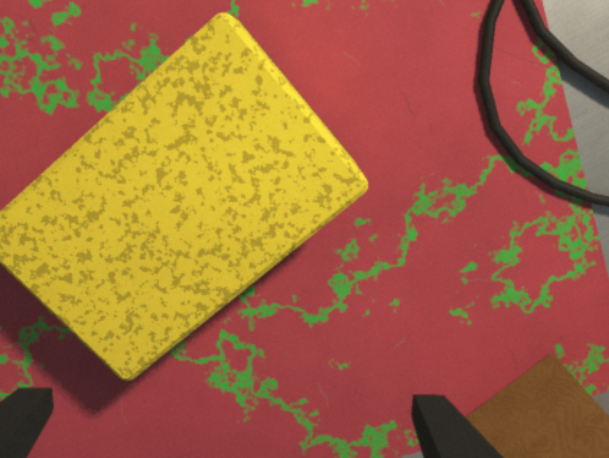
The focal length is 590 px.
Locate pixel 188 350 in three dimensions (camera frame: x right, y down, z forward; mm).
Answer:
(-49, 51, 249)

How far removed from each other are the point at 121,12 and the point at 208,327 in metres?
0.128

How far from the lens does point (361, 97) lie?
0.220m

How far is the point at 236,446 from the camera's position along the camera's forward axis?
26.3 cm

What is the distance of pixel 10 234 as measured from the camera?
18.9cm

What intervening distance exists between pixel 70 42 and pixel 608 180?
0.213 metres

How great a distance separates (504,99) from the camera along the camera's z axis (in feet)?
0.730

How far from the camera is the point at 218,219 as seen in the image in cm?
19.0

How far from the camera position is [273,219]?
19.1 centimetres

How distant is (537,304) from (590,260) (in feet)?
0.090

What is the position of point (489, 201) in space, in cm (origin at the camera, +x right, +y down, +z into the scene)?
(7.3, -1.1, 23.4)

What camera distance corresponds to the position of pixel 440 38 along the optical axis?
0.705 feet

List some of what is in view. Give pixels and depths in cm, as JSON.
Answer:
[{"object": "sponge", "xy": [175, 200], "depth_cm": 18.7}, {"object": "block", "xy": [566, 441], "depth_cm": 21.6}]

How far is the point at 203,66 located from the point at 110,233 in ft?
0.203

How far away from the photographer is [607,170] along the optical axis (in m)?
0.234
